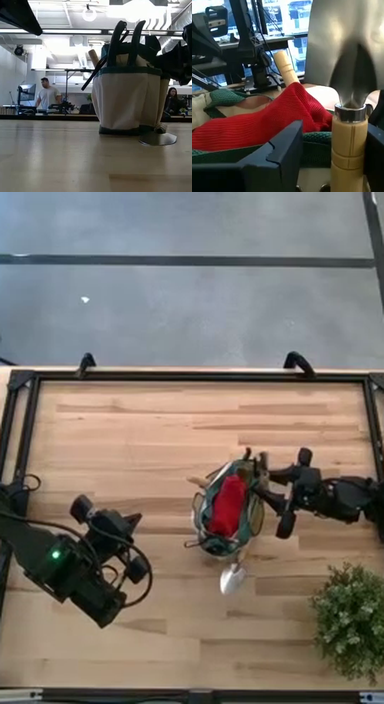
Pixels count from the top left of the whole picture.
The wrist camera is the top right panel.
> Estimate how far the spot at pixel 256,158 lies from the trowel at 358,39 in the physical scene.
Just about 6.2 cm.
> I'd like the distance from the camera to the spot at pixel 379,166.
Around 6.8 cm.
> Where along the depth axis is the trowel at 358,39, counting from the camera?
I'd say 7.1 cm.
> What's the distance from my viewpoint to the spot at pixel 315,75?
The depth is 7.8 cm.
> What's the depth of the spot at pixel 246,19 in this frame?
About 55.9 cm.
> I wonder if the spot at pixel 359,21 is further away from the camera than the spot at pixel 284,56. (yes/no)
No.
